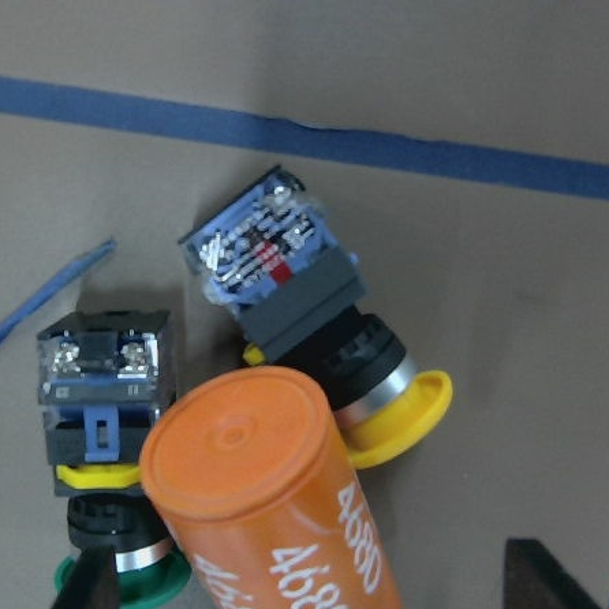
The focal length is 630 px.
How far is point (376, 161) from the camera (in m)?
0.181
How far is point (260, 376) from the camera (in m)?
0.154
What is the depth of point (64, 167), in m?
0.179
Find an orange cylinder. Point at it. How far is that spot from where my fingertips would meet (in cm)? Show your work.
Where the fingertips would meet: at (305, 557), depth ≈ 16.0 cm
Orange cylinder: at (250, 481), depth ≈ 12.8 cm
Ahead = object depth - fingertip depth = 12.8 - 16.0 = -3.2 cm
Right of the fingertips ≈ -1.4 cm
Down from the fingertips ≈ -2.7 cm
Straight-line distance = √(ahead² + right² + down²) = √((-3.2)² + (-1.4)² + (-2.7)²) = 4.4 cm
